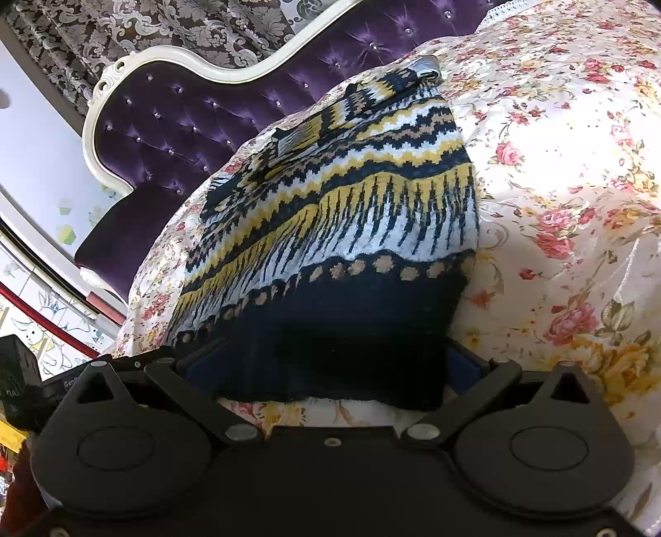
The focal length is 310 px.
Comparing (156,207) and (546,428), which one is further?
(156,207)

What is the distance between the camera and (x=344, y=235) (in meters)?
0.193

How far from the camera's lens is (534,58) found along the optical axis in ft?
0.738

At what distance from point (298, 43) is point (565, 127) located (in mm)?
637

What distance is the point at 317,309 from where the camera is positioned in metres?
0.166

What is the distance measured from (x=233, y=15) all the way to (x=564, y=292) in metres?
0.904

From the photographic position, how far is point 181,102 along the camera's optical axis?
68.2 cm

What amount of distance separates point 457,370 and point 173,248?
506 mm

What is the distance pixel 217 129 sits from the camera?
2.403 feet

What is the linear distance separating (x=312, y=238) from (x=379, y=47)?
0.540 metres

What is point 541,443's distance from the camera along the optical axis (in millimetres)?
44

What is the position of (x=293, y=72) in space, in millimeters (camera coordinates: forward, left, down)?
(613, 99, -466)

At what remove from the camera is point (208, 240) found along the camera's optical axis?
377mm

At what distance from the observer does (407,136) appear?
24.2 centimetres

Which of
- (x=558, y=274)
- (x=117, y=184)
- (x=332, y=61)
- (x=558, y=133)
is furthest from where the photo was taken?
(x=117, y=184)

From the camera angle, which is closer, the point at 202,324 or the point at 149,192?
the point at 202,324

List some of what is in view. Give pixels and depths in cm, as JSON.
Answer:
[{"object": "sweater", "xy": [351, 215], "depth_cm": 20.7}]

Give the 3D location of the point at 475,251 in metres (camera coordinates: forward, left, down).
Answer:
(0.148, -0.072, -0.010)
